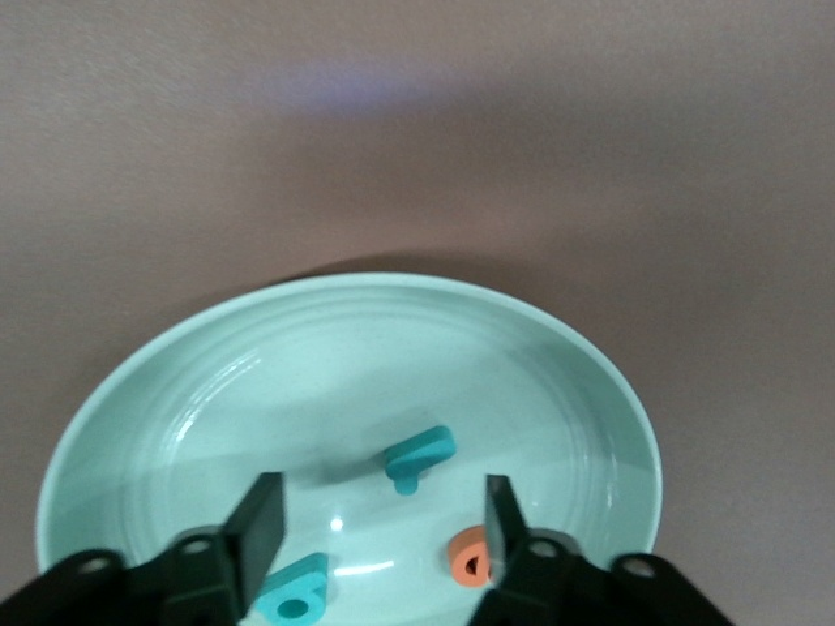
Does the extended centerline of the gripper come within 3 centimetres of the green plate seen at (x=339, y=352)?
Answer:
No.
